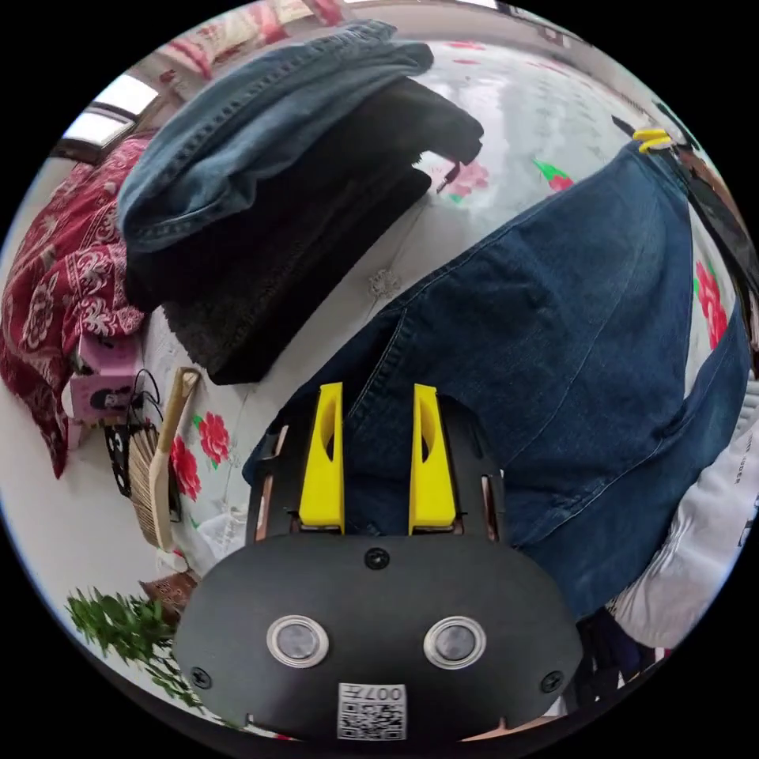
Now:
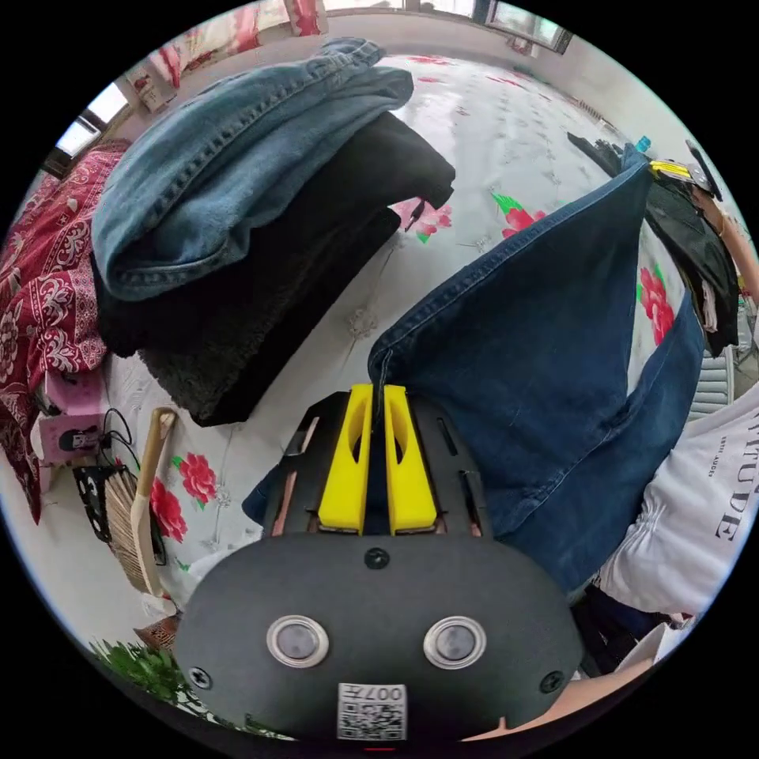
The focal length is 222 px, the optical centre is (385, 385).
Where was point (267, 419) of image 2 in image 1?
[280, 381]
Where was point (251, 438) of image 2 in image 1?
[263, 400]
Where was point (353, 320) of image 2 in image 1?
[375, 280]
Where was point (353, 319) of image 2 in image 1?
[374, 279]
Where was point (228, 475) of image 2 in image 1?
[240, 436]
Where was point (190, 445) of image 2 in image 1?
[210, 405]
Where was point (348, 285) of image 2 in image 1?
[372, 245]
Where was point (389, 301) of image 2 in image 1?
[415, 262]
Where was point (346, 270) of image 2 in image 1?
[371, 230]
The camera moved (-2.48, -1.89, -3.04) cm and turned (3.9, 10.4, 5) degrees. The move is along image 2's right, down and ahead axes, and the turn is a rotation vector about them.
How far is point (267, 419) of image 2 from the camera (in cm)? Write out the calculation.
Match in image 1: (280, 381)
Lens distortion: too large to triangulate
Depth ≈ 27.4 cm
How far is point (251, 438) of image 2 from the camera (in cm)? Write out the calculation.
Match in image 1: (263, 400)
Lens distortion: too large to triangulate
Depth ≈ 27.4 cm
